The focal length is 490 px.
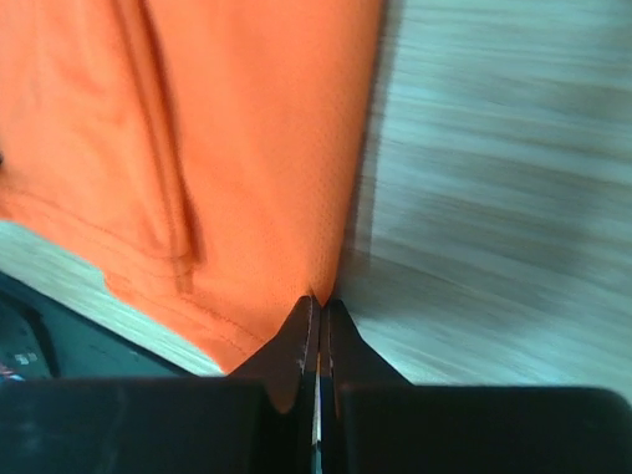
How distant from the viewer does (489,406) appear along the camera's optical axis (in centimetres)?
3.3

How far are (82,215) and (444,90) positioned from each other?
161 millimetres

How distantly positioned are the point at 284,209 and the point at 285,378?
0.06 metres

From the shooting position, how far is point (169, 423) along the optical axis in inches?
1.30

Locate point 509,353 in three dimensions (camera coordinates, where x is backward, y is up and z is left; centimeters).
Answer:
(-12.2, -3.0, -5.0)

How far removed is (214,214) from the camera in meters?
0.16

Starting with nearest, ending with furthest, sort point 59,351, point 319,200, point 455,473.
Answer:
point 455,473 < point 319,200 < point 59,351

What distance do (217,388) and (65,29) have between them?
0.16 meters

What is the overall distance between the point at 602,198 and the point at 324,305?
0.08m

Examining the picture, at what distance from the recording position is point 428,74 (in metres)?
0.10

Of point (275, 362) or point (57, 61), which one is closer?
point (275, 362)

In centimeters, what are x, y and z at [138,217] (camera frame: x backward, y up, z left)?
(-17.7, 0.7, 6.4)

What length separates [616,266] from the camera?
9.8 cm

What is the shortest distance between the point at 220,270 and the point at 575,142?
0.12 m

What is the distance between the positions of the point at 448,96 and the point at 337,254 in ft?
0.18

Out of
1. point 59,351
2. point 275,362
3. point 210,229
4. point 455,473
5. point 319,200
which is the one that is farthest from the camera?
point 59,351

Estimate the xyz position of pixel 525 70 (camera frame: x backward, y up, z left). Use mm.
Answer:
(-92, 32, -40)

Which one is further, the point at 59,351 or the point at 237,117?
the point at 59,351

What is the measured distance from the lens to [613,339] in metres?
0.10

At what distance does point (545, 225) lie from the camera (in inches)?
4.05

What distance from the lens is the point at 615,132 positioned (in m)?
0.09

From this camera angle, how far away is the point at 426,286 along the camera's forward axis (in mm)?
127
